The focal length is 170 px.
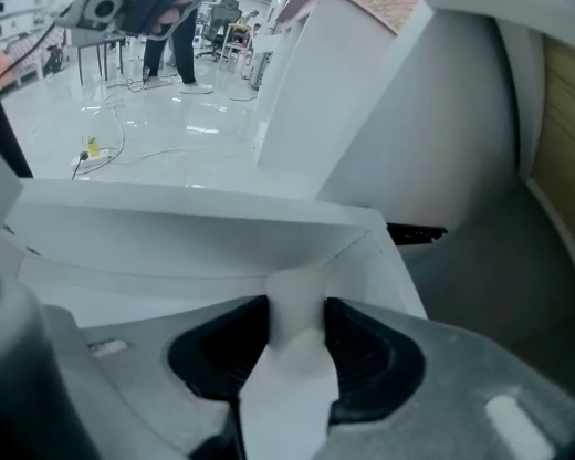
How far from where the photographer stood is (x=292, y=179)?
82.2 centimetres

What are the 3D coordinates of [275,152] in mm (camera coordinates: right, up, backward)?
(-57, 363, -731)

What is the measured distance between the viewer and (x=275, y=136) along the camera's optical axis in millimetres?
661

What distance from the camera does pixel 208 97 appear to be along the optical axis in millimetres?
1070

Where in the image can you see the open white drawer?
[166, 220]

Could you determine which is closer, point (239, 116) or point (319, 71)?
point (319, 71)

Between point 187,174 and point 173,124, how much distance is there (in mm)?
457

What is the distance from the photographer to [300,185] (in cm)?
82.0

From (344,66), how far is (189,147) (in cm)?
75.4

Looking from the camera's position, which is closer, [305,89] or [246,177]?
[305,89]

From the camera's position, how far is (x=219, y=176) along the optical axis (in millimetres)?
657

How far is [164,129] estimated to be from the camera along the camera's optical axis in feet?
2.253

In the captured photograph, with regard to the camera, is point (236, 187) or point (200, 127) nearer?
point (236, 187)

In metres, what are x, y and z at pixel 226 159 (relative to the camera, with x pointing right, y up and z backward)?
(-0.293, 0.326, -0.726)

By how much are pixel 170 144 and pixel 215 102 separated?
73.0 cm

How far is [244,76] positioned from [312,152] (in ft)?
7.407

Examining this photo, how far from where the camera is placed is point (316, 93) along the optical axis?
0.515 meters

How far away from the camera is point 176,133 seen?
2.309 feet
